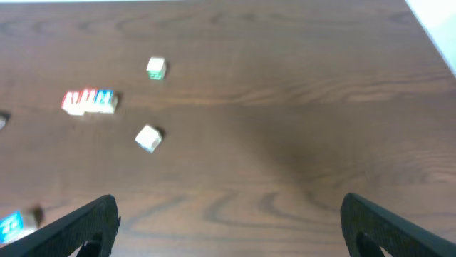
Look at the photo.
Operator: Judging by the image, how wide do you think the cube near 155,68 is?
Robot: It measures about 0.039 m.
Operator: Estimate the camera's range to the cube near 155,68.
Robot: Roughly 0.477 m.
